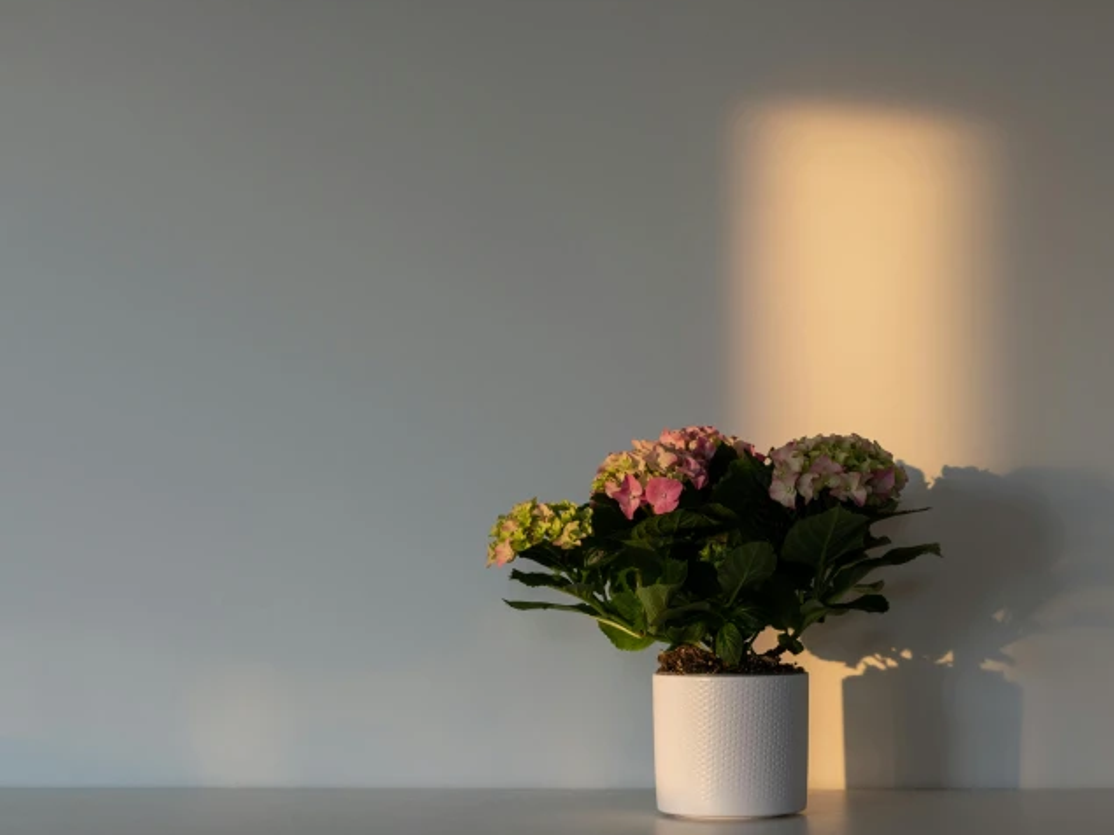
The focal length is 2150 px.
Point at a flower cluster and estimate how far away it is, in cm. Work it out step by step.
Pixel: (662, 469)
Endpoints: (593, 493), (737, 437)
Apparent span = √((737 - 593)² + (493 - 437)²) = 155 px
Real span ≈ 14.2 cm
Depth = focal length × real span / apparent span = 2150 × 14.2 / 155 = 197.0 cm
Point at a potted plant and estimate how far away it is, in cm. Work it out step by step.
Pixel: (720, 590)
Endpoints: (713, 428), (723, 814)
Apparent span = √((723 - 713)² + (814 - 428)²) = 386 px
Real span ≈ 35.3 cm
Depth = focal length × real span / apparent span = 2150 × 35.3 / 386 = 196.6 cm
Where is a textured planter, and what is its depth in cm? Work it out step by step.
Pixel: (730, 744)
Endpoints: (653, 744), (806, 744)
Apparent span = 806 - 653 = 153 px
Real span ≈ 13.9 cm
Depth = focal length × real span / apparent span = 2150 × 13.9 / 153 = 195.3 cm
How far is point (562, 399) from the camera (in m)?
2.213
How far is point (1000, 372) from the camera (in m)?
2.194
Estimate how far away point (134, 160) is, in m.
2.276
